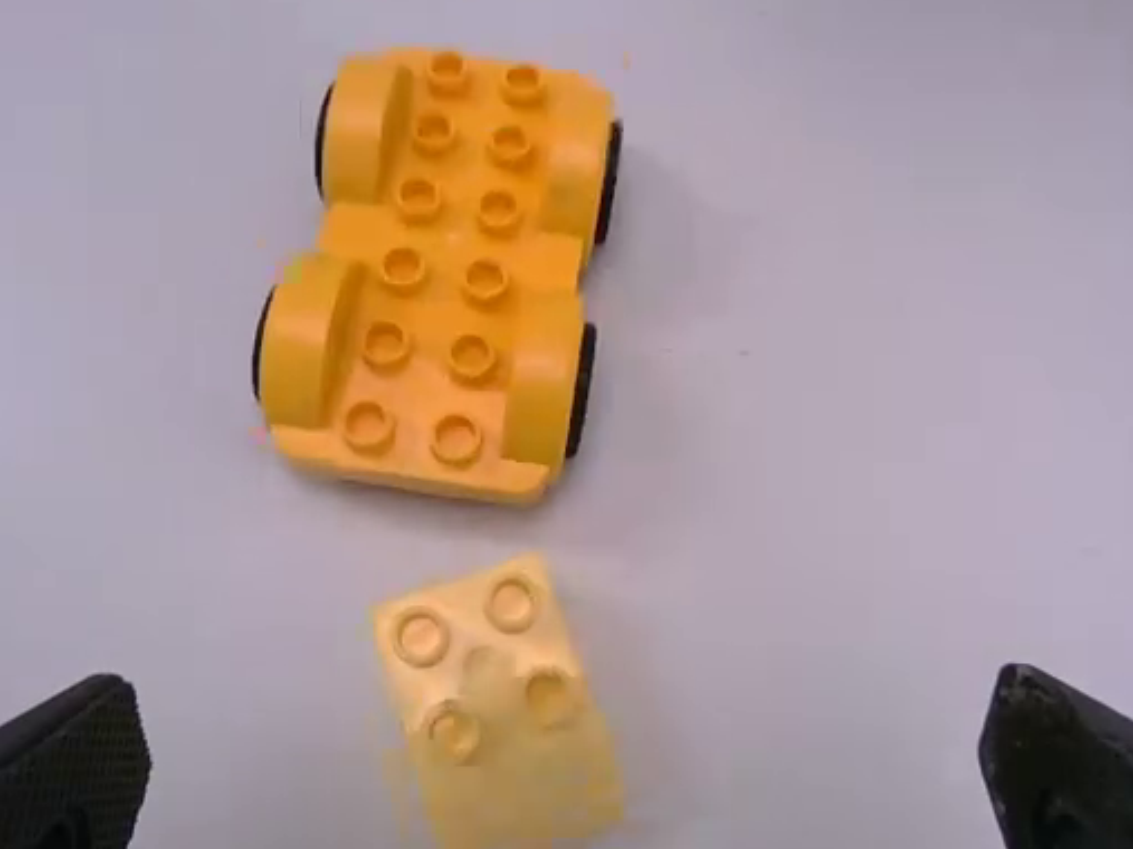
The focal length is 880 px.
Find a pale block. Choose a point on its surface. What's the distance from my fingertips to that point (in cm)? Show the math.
Where the fingertips would meet: pixel (561, 722), depth ≈ 9.5 cm
Pale block: pixel (492, 718), depth ≈ 14.7 cm
Forward = object depth - fingertip depth = 14.7 - 9.5 = 5.2 cm
Right of the fingertips ≈ -1.1 cm
Down from the fingertips ≈ 1.9 cm
Distance = sqrt(forward^2 + right^2 + down^2) = sqrt(5.2^2 + (-1.1)^2 + 1.9^2) = 5.6 cm
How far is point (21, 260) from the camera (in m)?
0.190
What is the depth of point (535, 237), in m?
0.177
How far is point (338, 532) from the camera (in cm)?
17.3
